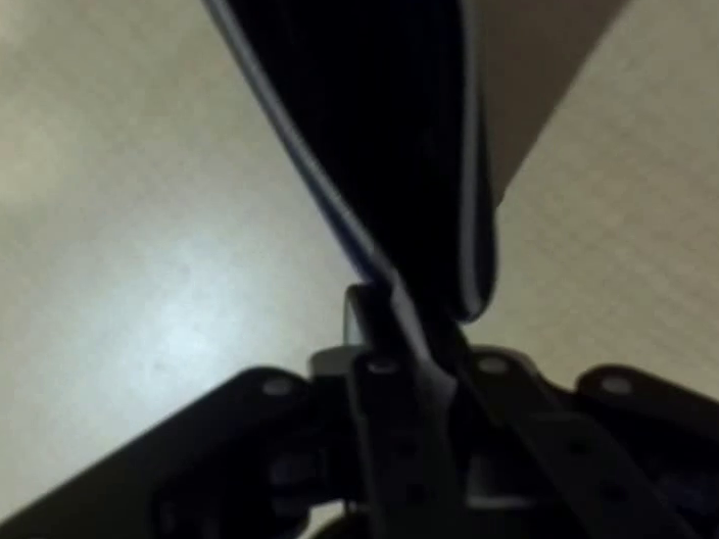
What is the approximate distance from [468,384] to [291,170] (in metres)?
0.19

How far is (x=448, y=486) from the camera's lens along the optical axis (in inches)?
3.69

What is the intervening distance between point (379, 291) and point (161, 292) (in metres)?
0.19

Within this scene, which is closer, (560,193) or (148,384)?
(560,193)

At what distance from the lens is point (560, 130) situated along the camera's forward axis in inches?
11.48

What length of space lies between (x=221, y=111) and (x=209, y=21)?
3.5 centimetres

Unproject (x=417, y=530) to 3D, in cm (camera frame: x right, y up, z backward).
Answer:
(0.6, -2.8, -8.3)

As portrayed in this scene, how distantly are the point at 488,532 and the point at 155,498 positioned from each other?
0.04m

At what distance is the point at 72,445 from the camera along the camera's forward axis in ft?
1.20

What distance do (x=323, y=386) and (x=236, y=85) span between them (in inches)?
7.62

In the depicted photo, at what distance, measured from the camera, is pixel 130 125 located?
0.30 m

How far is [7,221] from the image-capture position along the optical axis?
1.064 feet

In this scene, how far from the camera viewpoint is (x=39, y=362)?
0.35 metres

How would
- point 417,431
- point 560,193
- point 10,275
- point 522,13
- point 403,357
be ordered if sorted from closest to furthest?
point 417,431
point 403,357
point 522,13
point 560,193
point 10,275

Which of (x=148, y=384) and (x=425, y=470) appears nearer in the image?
(x=425, y=470)

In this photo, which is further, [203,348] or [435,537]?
[203,348]

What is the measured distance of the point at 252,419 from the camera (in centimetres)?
11.1

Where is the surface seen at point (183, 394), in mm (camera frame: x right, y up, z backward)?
(-84, -60, -349)

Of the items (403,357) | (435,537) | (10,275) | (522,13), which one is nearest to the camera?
(435,537)

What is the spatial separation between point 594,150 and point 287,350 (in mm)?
150

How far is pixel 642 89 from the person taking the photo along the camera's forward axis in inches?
11.20

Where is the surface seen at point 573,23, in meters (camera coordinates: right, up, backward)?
(0.075, 0.087, -0.278)

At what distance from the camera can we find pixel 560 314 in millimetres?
318
